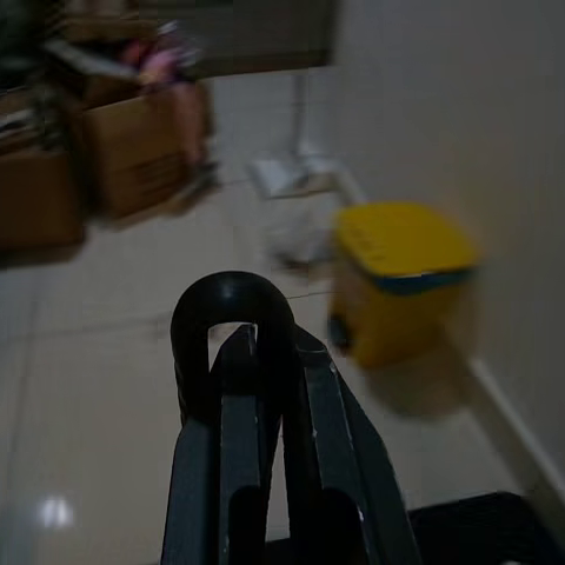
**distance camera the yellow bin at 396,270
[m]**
0.809 m

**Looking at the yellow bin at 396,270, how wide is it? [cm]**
22.7 cm

